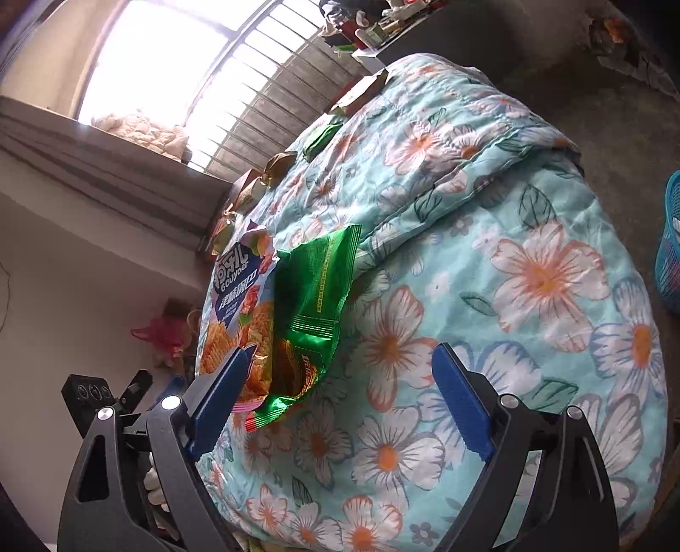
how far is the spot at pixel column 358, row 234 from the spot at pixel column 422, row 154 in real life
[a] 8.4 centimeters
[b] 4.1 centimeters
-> [a]
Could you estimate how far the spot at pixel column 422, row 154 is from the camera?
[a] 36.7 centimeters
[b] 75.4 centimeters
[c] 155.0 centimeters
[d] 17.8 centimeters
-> [d]
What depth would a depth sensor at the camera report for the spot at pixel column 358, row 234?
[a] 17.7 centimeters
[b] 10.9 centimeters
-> [a]
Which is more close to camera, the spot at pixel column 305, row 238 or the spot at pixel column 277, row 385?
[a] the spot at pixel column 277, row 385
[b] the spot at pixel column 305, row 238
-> [a]
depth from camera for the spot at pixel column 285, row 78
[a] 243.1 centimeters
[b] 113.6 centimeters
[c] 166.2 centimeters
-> [c]
